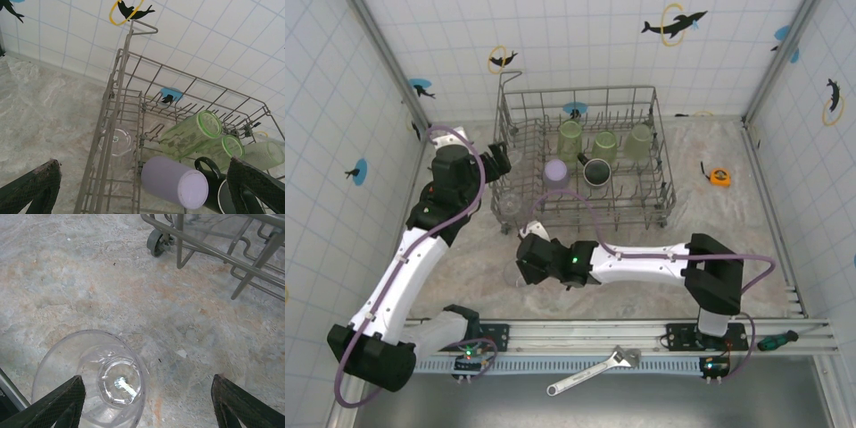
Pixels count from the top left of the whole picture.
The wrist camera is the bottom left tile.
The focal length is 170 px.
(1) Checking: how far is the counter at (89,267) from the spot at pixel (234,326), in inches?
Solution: Approximately 8.2 in
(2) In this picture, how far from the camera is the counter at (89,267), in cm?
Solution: Approximately 25.4 cm
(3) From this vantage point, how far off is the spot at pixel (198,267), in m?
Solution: Approximately 0.224 m
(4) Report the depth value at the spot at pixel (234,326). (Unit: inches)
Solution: Approximately 7.8 in
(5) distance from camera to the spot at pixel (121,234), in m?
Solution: Approximately 0.260 m
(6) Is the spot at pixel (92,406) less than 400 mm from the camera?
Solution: Yes
